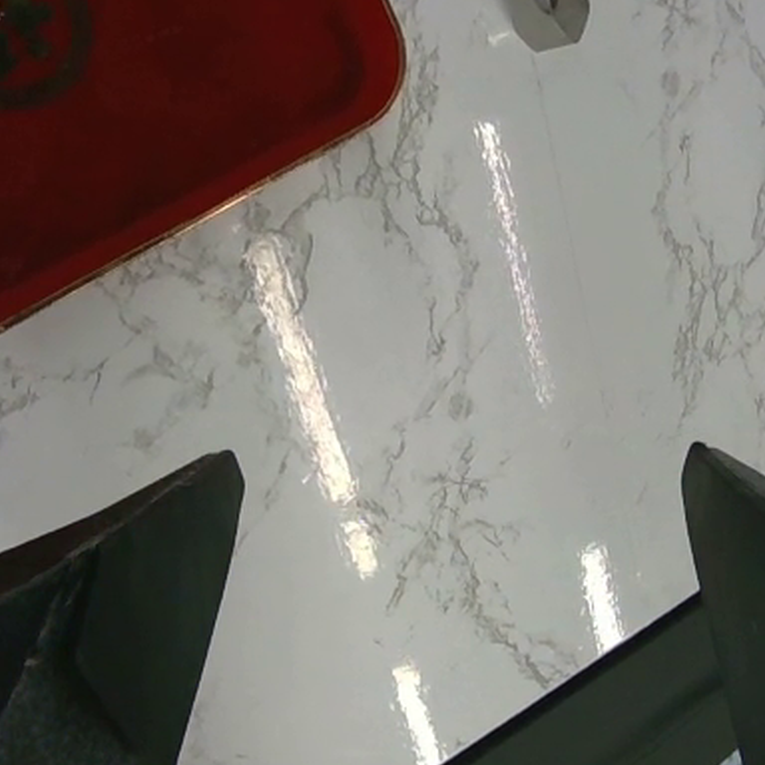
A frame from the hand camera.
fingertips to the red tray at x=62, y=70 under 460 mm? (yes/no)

yes

